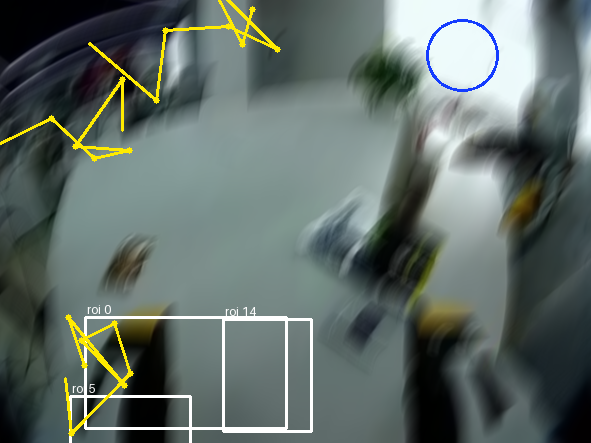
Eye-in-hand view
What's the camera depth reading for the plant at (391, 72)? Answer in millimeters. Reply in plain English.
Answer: Relative to the camera, the plant at (391, 72) sits at a depth of 797 mm.
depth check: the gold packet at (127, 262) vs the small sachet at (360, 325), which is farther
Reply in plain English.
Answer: Given the gold packet at (127, 262) and the small sachet at (360, 325), the farther one from the lens is the gold packet.
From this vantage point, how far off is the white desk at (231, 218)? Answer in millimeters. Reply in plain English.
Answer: The white desk at (231, 218) has a depth from the camera of 304 mm.
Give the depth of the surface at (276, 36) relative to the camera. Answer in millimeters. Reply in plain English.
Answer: In this image, the depth of the surface at (276, 36) is roughly 2504 mm.
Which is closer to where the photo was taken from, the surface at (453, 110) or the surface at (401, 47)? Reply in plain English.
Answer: In the comparison between the surface at (453, 110) and the surface at (401, 47), the closer to the camera is the surface at (453, 110).
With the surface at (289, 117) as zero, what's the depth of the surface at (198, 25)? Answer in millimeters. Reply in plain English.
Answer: Behind the surface at (289, 117), at a greater camera distance, sits the surface at (198, 25), by 995 mm.
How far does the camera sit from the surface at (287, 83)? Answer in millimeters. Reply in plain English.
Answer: Judging by eye, the surface at (287, 83) is 2877 mm from the camera.
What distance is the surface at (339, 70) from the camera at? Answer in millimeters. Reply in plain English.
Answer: Measured from the camera, the surface at (339, 70) is 2299 mm away.
